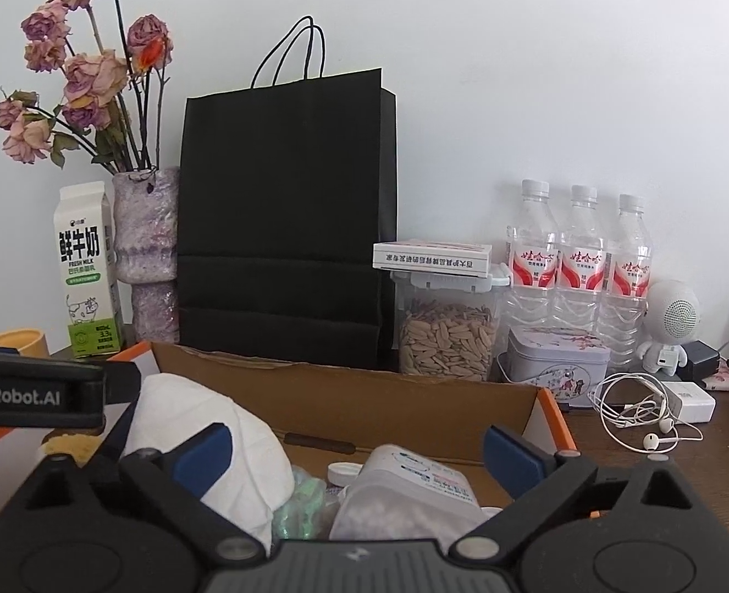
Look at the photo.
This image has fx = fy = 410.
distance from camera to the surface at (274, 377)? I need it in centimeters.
About 30.3 cm from the camera.

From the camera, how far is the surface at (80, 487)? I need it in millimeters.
The camera is 61 mm from the surface at (80, 487).

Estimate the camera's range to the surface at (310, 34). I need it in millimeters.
Approximately 467 mm.

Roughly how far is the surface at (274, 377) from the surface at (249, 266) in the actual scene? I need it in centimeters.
18.4 cm

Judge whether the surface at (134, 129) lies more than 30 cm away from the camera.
Yep

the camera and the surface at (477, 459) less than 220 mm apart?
Nope

